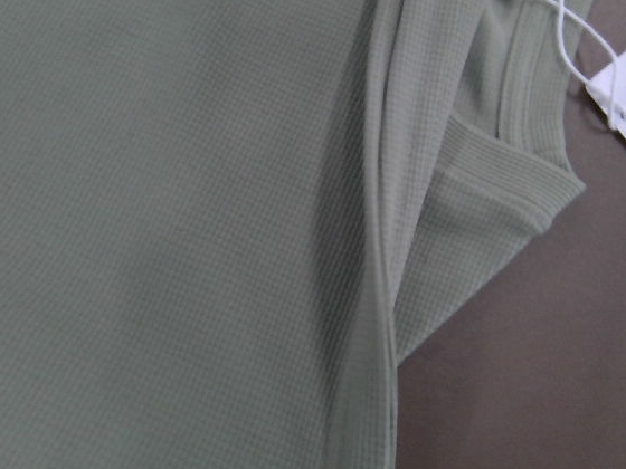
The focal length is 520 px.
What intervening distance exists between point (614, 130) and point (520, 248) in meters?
0.065

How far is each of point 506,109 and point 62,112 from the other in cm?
15.9

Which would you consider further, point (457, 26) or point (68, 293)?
point (457, 26)

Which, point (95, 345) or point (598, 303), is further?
point (598, 303)

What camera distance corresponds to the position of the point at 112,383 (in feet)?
0.538

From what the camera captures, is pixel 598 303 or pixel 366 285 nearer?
pixel 366 285

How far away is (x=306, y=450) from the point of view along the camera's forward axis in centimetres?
16.5

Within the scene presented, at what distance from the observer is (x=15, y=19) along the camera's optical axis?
180mm

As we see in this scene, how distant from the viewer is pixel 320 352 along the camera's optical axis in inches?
6.64

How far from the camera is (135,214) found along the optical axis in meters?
0.174

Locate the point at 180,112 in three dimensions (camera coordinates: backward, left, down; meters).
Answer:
(-0.181, 0.046, -0.043)

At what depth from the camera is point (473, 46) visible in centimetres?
19.7

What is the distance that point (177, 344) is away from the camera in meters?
0.167

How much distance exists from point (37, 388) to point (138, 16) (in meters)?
0.130

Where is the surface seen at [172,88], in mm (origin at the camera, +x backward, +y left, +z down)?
(-182, 49, -51)

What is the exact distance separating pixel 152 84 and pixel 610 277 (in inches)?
7.10

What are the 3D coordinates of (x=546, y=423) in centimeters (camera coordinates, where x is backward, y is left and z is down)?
(-17.9, -8.1, 6.6)

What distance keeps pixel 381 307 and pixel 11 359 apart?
11.7 cm

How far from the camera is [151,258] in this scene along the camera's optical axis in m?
0.172

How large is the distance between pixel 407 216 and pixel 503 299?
0.048 metres

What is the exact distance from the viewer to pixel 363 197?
0.580 ft
